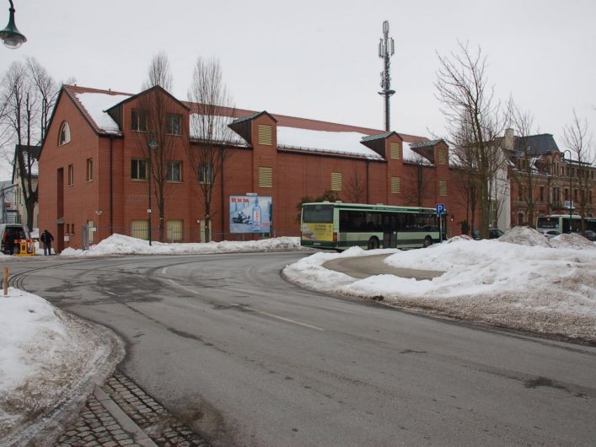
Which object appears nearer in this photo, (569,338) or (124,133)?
(569,338)

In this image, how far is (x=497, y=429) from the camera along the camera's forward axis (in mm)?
4486

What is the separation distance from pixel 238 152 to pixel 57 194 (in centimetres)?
1574

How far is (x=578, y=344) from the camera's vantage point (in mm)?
8048

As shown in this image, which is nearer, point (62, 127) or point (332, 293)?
point (332, 293)

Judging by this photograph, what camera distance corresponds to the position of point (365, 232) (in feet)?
108

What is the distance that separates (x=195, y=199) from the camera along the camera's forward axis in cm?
3965

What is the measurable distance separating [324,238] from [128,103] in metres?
16.9

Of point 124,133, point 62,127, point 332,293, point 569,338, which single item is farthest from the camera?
point 62,127

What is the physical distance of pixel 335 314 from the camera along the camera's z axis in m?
10.9

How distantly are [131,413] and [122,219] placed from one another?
109 ft

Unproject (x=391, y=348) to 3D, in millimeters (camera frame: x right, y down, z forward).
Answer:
(1368, 1829, 7627)

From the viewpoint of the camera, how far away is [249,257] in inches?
1176

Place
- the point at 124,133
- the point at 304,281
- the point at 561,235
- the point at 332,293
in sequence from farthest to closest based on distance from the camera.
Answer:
the point at 124,133 > the point at 561,235 > the point at 304,281 > the point at 332,293

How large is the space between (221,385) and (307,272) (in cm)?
1345

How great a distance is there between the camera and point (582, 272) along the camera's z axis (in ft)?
37.4

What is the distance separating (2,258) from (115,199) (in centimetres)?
899

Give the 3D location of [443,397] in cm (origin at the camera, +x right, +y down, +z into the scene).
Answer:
(150, 179, 536)

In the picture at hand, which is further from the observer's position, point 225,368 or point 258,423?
point 225,368

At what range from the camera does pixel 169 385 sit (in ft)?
19.5

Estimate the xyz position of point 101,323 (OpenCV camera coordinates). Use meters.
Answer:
(-3.69, 1.88, 9.87)

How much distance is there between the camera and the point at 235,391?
18.4 feet

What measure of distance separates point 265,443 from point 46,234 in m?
37.1
